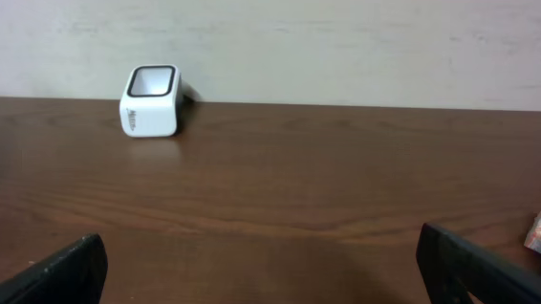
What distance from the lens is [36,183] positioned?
0.395 m

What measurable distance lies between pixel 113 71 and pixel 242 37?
0.898 ft

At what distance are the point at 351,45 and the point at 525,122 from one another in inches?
13.10

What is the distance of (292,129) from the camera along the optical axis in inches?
20.96

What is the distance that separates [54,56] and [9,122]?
6.10 inches

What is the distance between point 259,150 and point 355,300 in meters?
0.257

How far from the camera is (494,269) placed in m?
0.070

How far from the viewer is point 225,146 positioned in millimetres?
480

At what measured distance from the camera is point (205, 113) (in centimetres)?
58.3

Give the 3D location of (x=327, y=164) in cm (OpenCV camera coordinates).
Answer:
(8.0, 1.8, 44.3)

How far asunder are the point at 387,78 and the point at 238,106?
28.5 centimetres

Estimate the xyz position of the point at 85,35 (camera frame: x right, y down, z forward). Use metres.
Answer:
(-0.356, -0.223, 0.569)

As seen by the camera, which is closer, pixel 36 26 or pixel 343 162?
pixel 343 162

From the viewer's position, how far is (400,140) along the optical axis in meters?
0.503

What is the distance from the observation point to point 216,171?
0.426 m

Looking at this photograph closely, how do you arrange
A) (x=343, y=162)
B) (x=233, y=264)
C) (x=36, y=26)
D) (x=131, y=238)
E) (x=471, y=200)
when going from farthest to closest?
(x=36, y=26)
(x=343, y=162)
(x=471, y=200)
(x=131, y=238)
(x=233, y=264)

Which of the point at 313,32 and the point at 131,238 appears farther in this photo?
the point at 313,32

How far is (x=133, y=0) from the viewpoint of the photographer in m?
0.529

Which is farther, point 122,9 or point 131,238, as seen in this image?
point 122,9

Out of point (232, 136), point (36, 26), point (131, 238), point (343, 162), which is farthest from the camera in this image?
point (36, 26)

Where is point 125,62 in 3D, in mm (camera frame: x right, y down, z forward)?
(-287, -177, 593)

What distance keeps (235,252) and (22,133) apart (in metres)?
0.460

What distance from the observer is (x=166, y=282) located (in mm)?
279
